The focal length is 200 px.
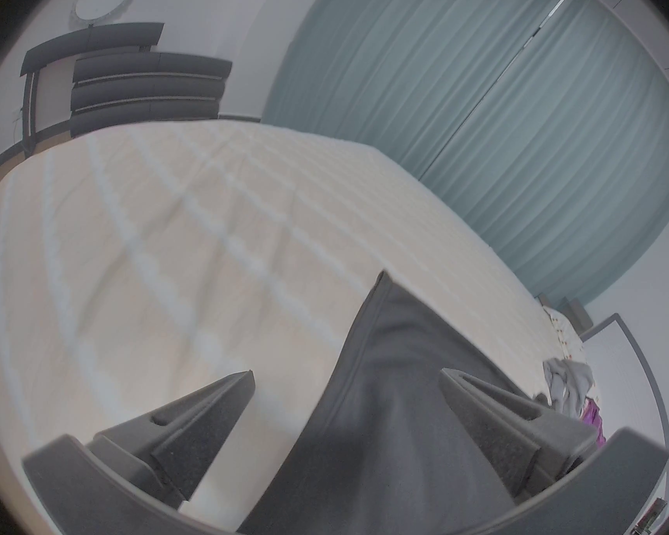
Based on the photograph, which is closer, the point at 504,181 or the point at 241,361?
the point at 241,361

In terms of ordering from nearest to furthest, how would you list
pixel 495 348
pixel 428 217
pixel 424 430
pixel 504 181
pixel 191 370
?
pixel 191 370
pixel 424 430
pixel 495 348
pixel 428 217
pixel 504 181

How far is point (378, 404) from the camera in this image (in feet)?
0.440

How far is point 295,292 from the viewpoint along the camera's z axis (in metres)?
0.182

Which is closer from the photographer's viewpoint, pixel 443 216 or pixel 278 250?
pixel 278 250

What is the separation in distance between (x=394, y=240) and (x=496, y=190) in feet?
4.166

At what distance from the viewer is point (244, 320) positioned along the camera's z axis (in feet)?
0.470

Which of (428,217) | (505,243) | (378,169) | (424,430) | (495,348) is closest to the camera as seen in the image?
(424,430)

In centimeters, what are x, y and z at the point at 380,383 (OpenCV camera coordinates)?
(3.7, 9.6, 14.9)

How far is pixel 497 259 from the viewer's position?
0.865 metres

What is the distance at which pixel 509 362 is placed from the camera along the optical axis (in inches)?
10.93

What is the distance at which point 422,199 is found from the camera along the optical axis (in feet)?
2.376

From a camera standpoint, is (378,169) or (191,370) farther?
(378,169)

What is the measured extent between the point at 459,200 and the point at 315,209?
4.356 ft

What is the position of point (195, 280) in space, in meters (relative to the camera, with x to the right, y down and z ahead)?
(-0.110, 0.010, 0.143)

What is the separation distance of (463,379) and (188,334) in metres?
0.163

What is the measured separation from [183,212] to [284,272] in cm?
12.4

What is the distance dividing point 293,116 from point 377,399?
2089 mm

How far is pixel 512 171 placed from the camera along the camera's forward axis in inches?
36.80

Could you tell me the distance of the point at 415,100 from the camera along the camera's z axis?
1.059m

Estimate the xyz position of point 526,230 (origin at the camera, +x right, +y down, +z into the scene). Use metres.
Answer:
(1.303, -0.268, 1.019)

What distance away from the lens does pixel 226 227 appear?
0.192m

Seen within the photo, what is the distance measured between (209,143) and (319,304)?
1.103 feet
